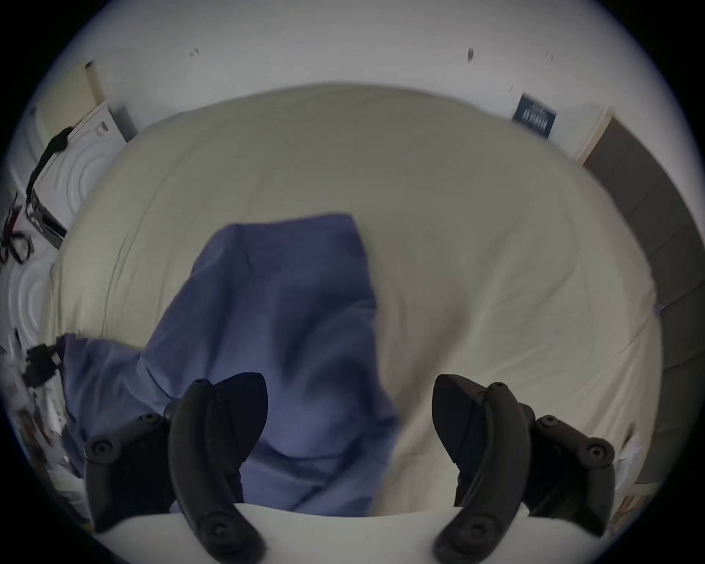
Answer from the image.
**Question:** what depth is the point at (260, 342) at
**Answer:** 13.6 centimeters

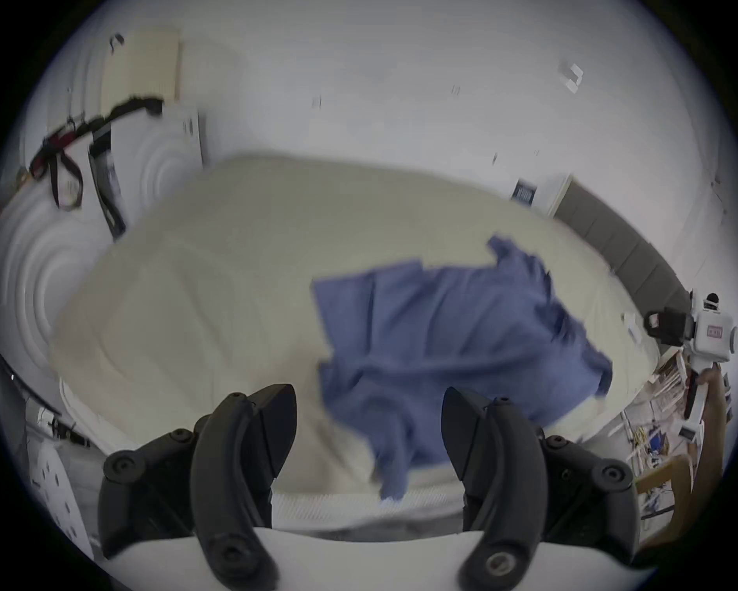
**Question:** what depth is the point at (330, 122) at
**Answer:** 85.0 centimeters

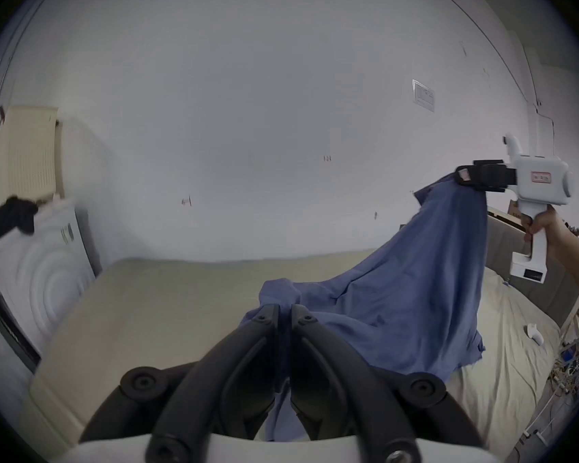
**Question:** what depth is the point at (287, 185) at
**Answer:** 85.5 centimeters

